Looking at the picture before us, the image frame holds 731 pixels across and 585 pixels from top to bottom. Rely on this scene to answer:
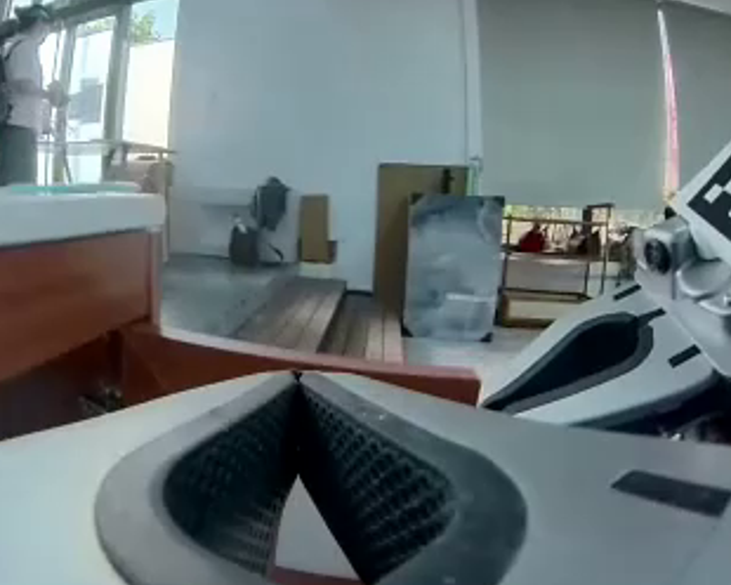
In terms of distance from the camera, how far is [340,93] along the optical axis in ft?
8.142

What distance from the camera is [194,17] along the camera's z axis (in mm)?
2294

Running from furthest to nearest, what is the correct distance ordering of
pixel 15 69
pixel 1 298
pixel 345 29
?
pixel 345 29 → pixel 15 69 → pixel 1 298

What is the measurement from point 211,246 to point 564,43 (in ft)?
11.353

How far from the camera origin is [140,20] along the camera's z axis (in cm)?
255.6

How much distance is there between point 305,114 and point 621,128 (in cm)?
271.3

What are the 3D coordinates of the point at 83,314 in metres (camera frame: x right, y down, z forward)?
(-0.213, 0.029, 0.226)

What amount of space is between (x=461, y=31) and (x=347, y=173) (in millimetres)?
1475

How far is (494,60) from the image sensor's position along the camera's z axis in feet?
8.077

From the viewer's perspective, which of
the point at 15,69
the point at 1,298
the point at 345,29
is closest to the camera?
the point at 1,298

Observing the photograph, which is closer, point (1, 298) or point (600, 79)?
point (1, 298)

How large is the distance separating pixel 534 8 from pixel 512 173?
1460 mm

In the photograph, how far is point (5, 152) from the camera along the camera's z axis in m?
1.248

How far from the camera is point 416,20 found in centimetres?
228.6

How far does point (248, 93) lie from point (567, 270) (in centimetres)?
297.4

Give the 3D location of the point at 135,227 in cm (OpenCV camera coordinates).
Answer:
(-20.2, -5.0, 26.9)

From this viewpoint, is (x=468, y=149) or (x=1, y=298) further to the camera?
(x=468, y=149)

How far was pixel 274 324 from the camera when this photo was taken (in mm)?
1664

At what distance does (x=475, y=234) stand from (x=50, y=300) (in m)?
2.186

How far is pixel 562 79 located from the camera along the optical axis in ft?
8.165

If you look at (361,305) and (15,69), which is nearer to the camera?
(15,69)

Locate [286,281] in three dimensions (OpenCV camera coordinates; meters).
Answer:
(-0.550, -0.065, 2.476)

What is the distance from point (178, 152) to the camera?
2.633 m
